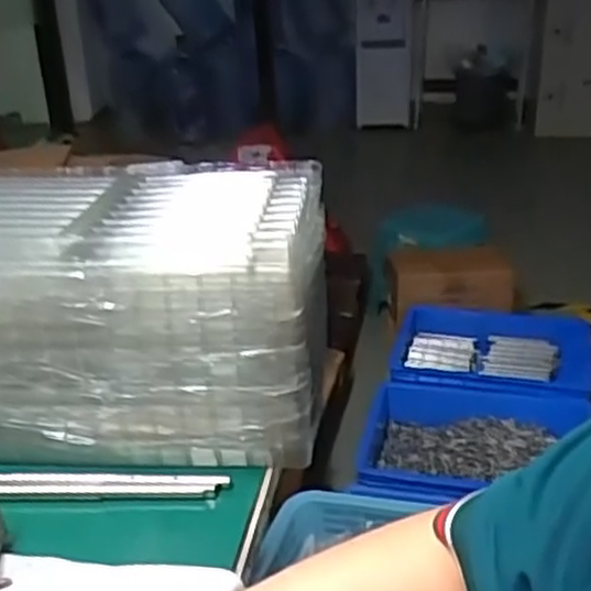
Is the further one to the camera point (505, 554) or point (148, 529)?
point (148, 529)

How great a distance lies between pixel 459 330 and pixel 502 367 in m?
0.141

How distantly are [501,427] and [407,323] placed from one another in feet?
1.363

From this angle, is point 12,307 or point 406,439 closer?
point 12,307

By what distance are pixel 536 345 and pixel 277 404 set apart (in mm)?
1396

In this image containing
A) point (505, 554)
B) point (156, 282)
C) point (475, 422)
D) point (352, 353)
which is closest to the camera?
point (505, 554)

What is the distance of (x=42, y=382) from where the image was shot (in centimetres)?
50.3

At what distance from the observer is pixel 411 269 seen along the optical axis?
188.7 centimetres

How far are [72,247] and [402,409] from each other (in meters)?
1.190

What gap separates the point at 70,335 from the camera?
1.603 feet

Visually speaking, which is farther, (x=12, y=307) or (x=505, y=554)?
(x=12, y=307)

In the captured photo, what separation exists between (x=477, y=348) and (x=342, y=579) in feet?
4.961

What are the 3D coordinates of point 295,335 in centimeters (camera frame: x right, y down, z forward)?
(0.0, 2.4, 48.4)

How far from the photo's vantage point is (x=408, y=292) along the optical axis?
186.1 cm

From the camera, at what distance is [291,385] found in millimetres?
495

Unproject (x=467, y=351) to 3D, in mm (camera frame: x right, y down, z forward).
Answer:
(380, 127, 1825)

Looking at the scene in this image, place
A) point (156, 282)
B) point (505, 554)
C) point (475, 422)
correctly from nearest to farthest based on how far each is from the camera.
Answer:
1. point (505, 554)
2. point (156, 282)
3. point (475, 422)

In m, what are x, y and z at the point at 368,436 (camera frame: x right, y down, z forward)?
(0.142, 0.277, 1.593)

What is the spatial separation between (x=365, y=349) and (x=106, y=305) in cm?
144.9

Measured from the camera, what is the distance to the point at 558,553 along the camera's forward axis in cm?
29.9

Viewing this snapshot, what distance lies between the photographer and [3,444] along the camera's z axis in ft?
1.726

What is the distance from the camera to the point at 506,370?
1756 millimetres

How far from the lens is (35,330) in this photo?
48.9 centimetres
